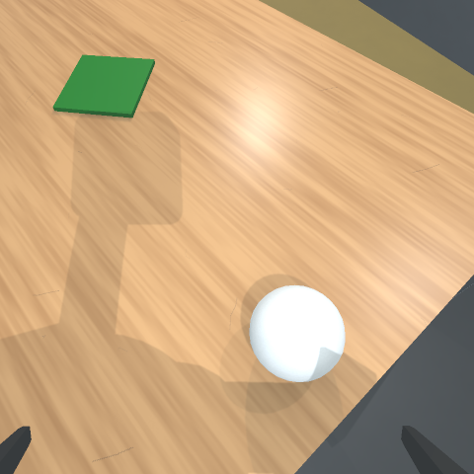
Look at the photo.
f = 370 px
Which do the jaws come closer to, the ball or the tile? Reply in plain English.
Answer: The jaws are nearer to one of the ball and the tile, namely the ball.
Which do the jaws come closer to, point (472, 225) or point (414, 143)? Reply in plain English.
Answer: The jaws are nearer to one of point (472, 225) and point (414, 143), namely point (472, 225).
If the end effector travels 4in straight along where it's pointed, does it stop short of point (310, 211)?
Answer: yep
